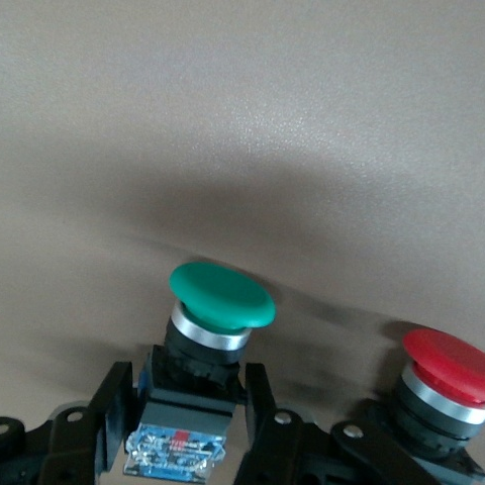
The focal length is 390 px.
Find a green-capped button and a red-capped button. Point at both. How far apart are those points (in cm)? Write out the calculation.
Green-capped button: at (228, 303), depth ≈ 13.1 cm
Red-capped button: at (464, 374), depth ≈ 12.6 cm
Difference across the image ≈ 8.0 cm
Depth difference = 13.1 − 12.6 = 0.5 cm
Straight-line distance = √(difference across the image² + depth difference²) = √(8.0² + 0.5²) = 8.0 cm
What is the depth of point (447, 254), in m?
0.15
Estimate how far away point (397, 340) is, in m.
0.15
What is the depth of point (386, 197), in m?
0.15
